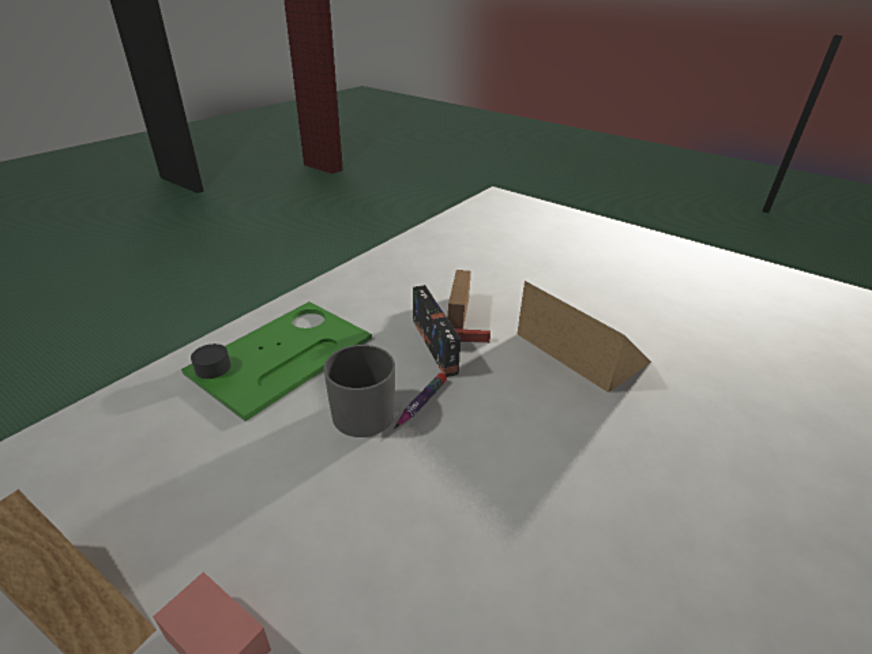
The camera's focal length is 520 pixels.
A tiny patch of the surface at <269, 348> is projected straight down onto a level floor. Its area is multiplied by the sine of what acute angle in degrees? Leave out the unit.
90

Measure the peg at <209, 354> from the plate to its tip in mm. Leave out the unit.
22

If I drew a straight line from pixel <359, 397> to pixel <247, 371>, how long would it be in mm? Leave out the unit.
193

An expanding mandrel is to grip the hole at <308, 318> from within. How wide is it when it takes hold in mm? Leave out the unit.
49

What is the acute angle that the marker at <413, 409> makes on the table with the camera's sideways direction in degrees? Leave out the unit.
58

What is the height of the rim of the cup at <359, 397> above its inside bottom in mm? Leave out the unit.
69

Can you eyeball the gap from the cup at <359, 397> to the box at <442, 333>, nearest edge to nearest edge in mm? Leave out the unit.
79

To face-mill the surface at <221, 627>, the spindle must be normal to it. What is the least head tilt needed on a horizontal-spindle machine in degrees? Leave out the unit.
90

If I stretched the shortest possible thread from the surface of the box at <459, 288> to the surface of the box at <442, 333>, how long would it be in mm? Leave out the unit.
19

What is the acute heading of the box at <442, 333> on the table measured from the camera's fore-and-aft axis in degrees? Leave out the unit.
21

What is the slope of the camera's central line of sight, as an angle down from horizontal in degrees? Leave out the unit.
35

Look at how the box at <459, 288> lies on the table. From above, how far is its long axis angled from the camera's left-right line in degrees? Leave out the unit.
82

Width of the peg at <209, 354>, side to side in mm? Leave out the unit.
43

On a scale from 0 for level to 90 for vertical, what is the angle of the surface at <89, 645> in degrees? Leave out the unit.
29

